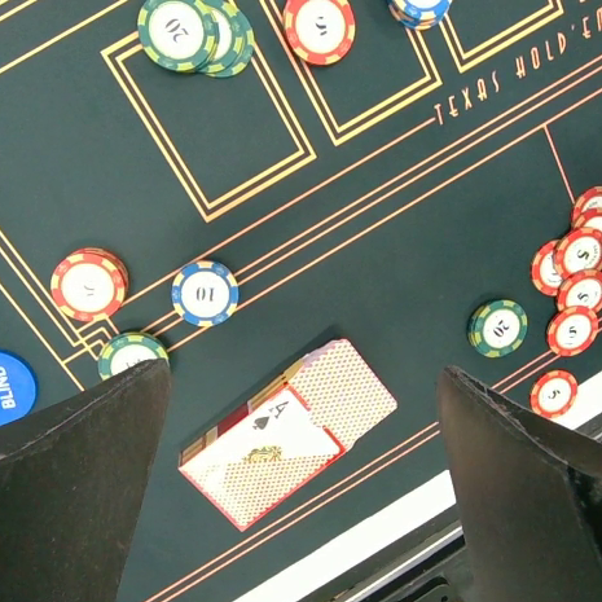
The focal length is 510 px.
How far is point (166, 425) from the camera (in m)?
0.336
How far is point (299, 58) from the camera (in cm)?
29.7
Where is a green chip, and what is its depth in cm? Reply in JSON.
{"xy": [178, 29], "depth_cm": 26.7}
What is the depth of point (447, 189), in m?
0.333
